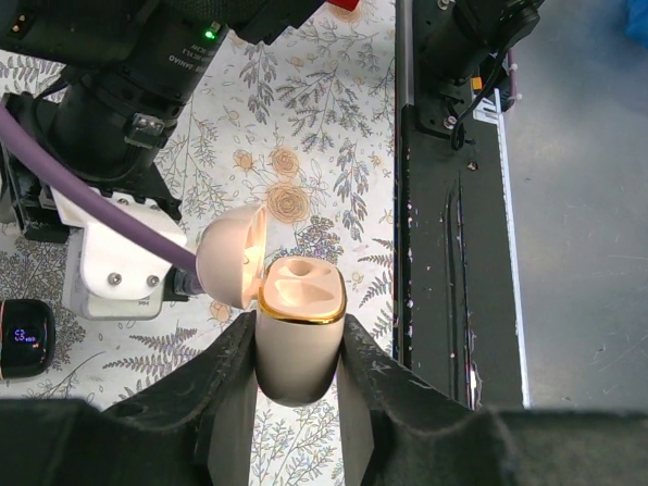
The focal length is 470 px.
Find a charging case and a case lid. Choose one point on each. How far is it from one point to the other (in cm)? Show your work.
Charging case: at (296, 288), depth: about 11.5 cm
Case lid: at (232, 245), depth: about 11.1 cm
Difference in the image plane: about 1.8 cm
Depth difference = 11.5 - 11.1 = 0.4 cm
Straight-line distance = sqrt(difference in the image plane^2 + depth difference^2) = sqrt(1.8^2 + 0.4^2) = 1.8 cm
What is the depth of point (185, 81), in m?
0.24
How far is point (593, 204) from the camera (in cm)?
55.4
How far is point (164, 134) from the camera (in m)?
0.26
